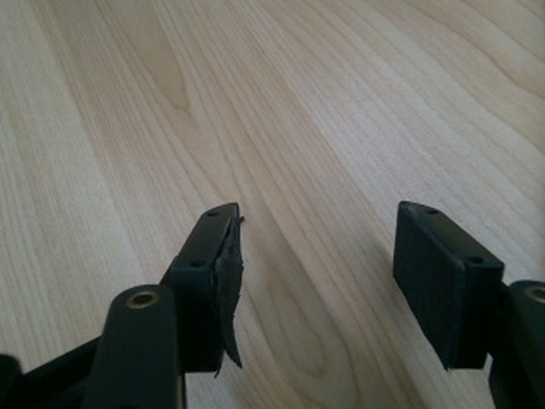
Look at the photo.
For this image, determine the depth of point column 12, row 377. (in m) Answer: 0.057
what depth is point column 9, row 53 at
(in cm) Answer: 17.2
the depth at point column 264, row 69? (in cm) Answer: 14.6
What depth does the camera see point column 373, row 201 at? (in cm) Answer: 11.9
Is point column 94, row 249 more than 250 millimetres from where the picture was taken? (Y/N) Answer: N.
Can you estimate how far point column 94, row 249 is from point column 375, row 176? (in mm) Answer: 98
